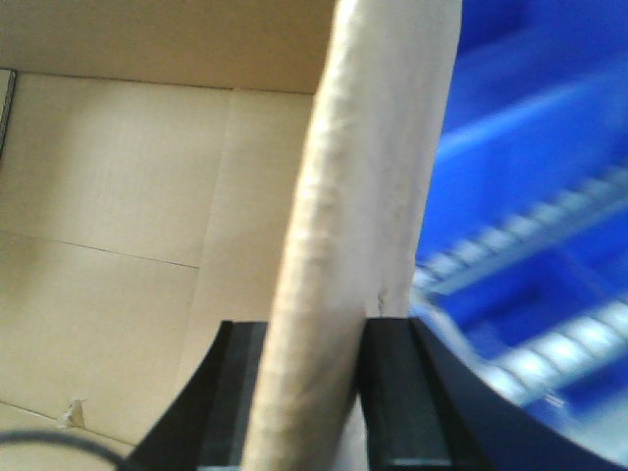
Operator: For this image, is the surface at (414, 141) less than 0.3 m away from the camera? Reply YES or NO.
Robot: YES
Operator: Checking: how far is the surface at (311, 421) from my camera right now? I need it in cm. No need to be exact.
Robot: It's roughly 8 cm from the lens.
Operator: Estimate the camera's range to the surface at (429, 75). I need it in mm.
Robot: Roughly 149 mm from the viewpoint.
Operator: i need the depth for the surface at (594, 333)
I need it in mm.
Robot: 447 mm.
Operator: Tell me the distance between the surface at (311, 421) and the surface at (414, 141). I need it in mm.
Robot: Somewhere around 93 mm.
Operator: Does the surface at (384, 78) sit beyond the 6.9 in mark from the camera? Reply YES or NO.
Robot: NO
